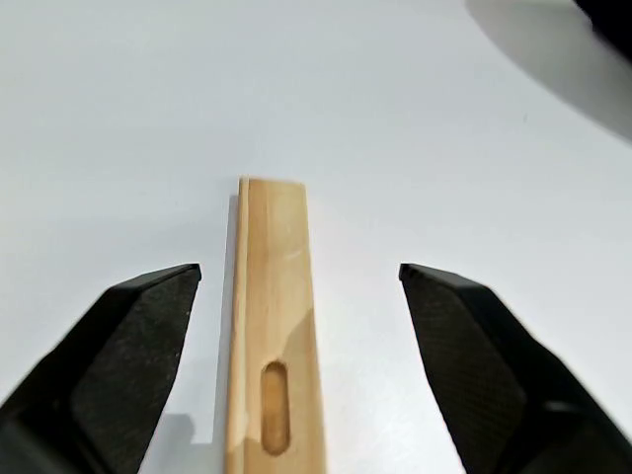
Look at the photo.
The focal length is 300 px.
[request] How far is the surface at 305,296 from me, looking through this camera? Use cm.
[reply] 13.8cm
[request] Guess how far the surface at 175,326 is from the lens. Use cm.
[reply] 8.6cm
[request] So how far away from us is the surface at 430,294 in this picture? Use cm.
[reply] 8.3cm
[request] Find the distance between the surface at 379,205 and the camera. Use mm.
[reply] 190mm
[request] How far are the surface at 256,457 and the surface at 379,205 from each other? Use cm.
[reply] 14.7cm
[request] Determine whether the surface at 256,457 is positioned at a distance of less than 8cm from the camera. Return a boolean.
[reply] false
